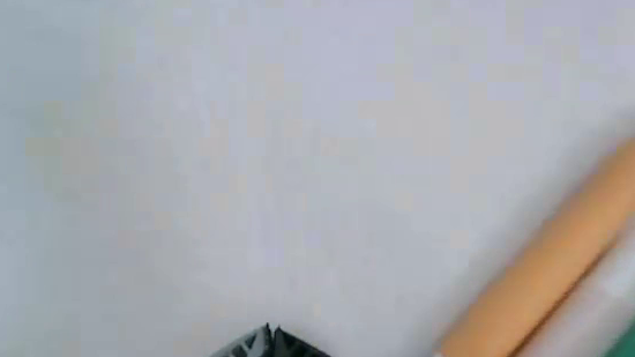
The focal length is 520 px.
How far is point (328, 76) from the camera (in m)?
0.142
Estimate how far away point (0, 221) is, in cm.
15.9
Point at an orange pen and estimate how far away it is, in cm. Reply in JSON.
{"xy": [555, 266], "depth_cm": 12.1}
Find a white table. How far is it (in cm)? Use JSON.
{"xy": [163, 144], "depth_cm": 15.0}
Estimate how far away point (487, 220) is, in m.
0.130
